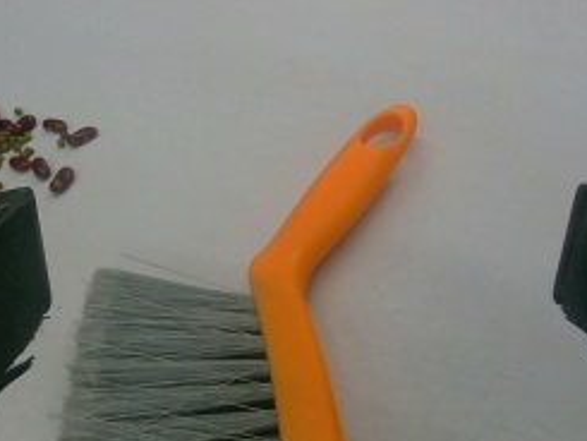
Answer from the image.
At what distance from the camera does the brush @ (x=283, y=274) appear? [inches] Digits only.
6.9
At what distance from the camera does the spot at pixel (x=398, y=262) appear? [inches] Digits only.
7.6
At what distance from the camera does the spot at pixel (x=255, y=331) appear? [inches] Digits only.
6.9
At what distance from the camera does the spot at pixel (x=87, y=190) appear? [inches] Digits only.
9.3
At what distance from the camera does the spot at pixel (x=3, y=307) appear? [inches] Digits only.
2.9
At what distance from the camera does the spot at pixel (x=176, y=415) appear? [inches] Digits only.
6.2
How far is the spot at pixel (x=130, y=133) from where the picture was taken? [inches] Digits only.
10.4
does the spot at pixel (x=92, y=104) sit further than 20 inches away from the lens
(Y/N)
N
